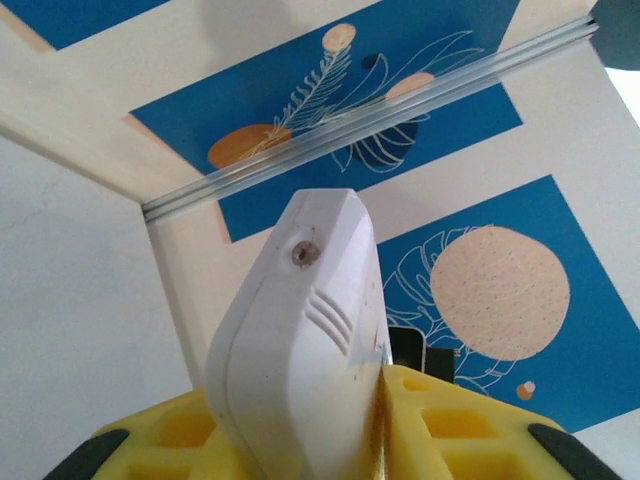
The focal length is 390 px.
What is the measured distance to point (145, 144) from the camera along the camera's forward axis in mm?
618

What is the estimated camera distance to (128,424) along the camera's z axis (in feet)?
0.214

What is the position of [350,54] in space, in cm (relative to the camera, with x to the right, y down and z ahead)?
(4.6, -28.4, 60.1)

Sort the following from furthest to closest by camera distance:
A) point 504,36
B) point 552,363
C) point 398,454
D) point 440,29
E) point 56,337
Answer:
point 504,36
point 552,363
point 440,29
point 56,337
point 398,454

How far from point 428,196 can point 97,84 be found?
0.563 m

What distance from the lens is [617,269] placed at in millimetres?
680

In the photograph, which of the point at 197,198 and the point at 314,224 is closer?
the point at 314,224

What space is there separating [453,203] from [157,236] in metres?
0.590

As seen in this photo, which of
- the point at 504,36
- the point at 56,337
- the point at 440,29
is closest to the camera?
the point at 56,337

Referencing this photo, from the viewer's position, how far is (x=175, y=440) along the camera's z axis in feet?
0.222

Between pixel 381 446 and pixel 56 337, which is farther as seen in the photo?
pixel 56 337

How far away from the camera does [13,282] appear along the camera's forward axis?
401 millimetres

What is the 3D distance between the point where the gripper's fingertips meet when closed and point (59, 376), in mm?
434

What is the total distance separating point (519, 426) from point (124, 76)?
1.796 ft

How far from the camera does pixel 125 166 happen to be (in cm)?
65.2

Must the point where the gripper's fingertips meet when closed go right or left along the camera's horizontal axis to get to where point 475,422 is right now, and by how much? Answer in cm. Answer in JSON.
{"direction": "right", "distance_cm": 2.6}

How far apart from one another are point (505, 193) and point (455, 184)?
0.092 metres

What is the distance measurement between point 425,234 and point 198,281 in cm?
45.0

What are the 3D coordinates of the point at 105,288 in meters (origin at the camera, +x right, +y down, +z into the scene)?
(-0.300, 0.068, 0.545)

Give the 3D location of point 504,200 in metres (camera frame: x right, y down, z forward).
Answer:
(0.343, -0.073, 0.731)

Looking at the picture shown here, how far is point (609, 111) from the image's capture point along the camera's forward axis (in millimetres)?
736

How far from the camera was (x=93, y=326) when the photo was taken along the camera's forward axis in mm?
489

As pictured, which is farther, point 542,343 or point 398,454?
point 542,343

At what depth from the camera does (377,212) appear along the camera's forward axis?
2.496 feet

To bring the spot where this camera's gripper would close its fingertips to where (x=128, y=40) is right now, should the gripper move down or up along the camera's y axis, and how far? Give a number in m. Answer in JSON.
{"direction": "up", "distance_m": 0.258}

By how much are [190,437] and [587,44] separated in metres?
0.976

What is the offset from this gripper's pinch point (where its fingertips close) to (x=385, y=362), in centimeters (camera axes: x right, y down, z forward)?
(1.4, -0.5, 0.2)
